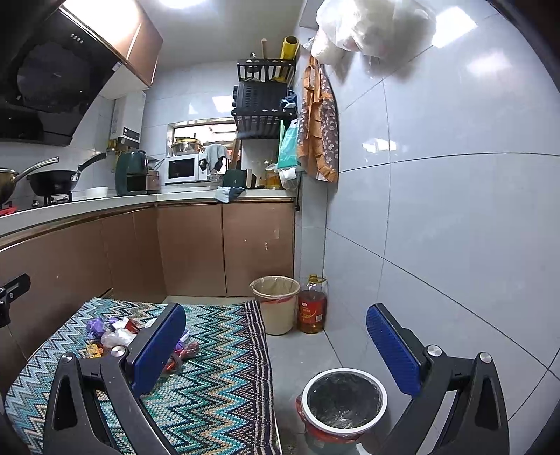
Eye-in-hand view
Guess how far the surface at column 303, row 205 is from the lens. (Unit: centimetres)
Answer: 116 cm
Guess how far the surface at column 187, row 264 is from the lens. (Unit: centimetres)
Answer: 134 cm
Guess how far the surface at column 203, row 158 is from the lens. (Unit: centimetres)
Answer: 145 cm
